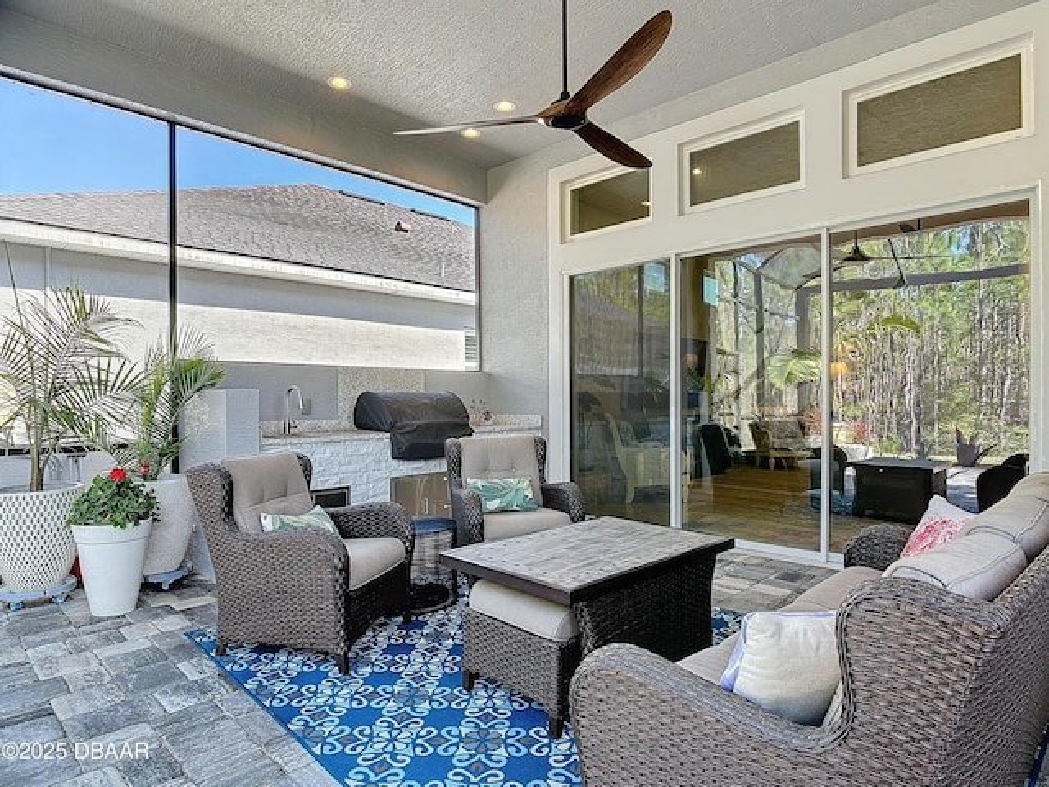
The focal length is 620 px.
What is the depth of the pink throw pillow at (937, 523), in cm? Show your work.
Edges: (939, 495), (902, 558)
Physical size ≈ 28.3 cm
Apparent size = √((939 − 902)² + (558 − 495)²) = 73 px
Depth = focal length × physical size ÷ apparent size = 620 × 28.3 ÷ 73 = 240.4 cm
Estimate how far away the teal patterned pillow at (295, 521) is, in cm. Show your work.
Edges: (259, 519), (334, 523)
Physical size ≈ 37.2 cm
Apparent size = √((334 − 259)² + (523 − 519)²) = 75 px
Depth = focal length × physical size ÷ apparent size = 620 × 37.2 ÷ 75 = 307.5 cm
